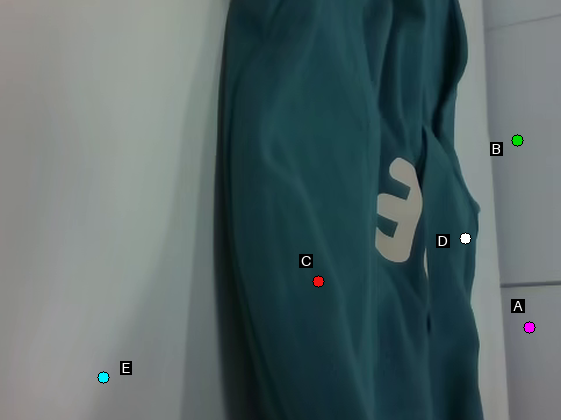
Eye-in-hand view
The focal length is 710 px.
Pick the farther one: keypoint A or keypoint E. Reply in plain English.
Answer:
The more distant is keypoint A.
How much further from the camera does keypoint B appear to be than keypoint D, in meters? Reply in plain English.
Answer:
I'd say 0.525 m.
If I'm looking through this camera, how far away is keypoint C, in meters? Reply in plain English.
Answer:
The depth is 0.217 m.
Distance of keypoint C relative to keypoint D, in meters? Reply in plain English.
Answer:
Estimated: 0.273 m.
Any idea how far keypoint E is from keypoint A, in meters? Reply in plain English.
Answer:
Looks like 0.838 m.
